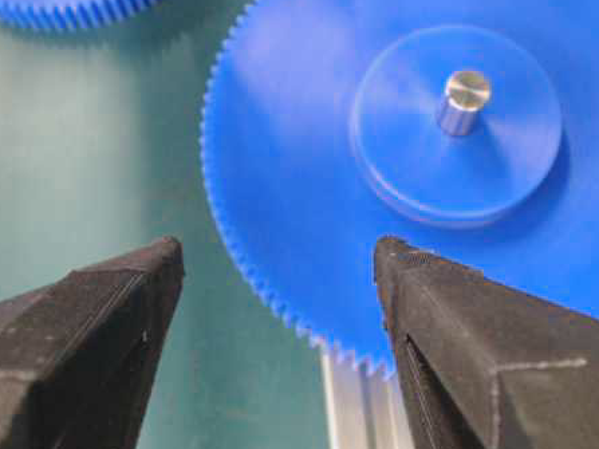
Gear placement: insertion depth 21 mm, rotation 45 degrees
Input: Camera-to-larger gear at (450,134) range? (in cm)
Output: ~25.3 cm
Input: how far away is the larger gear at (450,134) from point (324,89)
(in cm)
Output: ~4.2 cm
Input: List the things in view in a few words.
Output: Two blue gears, metal shaft, metal rail, gripper fingers, green surface
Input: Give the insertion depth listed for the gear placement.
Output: 21 mm
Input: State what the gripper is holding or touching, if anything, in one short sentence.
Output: The gripper is not holding anything.
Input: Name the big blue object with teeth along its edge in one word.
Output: Gear
